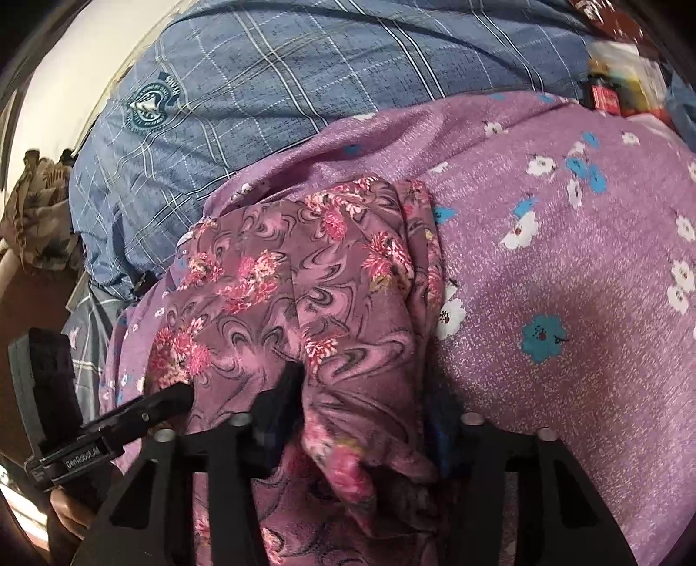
- what is distance of the point at (x=275, y=174) to the camera
- 24.3cm
- I'd like the distance from the camera to the point at (x=436, y=310).
- 12.7cm
- How much distance separates the camera from the point at (x=265, y=191)?
- 25.9cm
- Camera-to-point at (x=269, y=263) range?
- 17.7cm
- Straight-line distance, the point at (x=275, y=174) to the point at (x=436, y=310)?
- 21.3cm
- What distance separates the point at (x=305, y=236) from the point at (x=269, y=263)?
- 3.1cm
